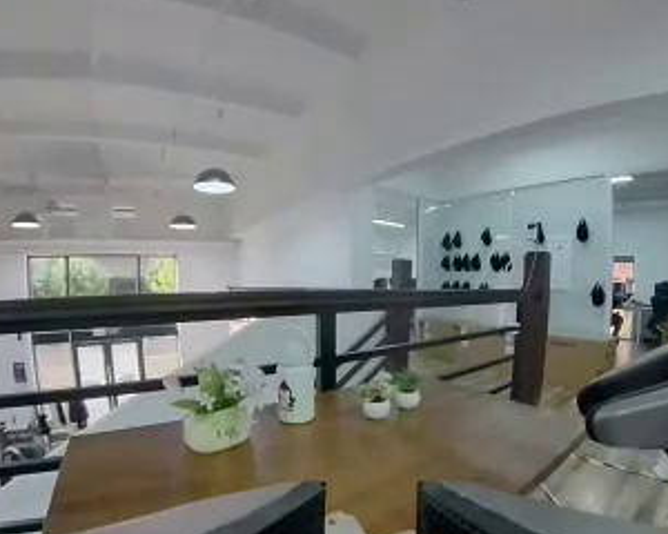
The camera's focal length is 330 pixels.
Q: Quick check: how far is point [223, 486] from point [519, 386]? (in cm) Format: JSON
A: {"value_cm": 203.1}
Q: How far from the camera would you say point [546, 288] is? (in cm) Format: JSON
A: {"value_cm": 202.1}
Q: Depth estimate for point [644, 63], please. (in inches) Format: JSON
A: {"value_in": 55.5}
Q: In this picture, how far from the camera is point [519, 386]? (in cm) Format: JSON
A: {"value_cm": 188.0}
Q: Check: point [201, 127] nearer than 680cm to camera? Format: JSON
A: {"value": true}
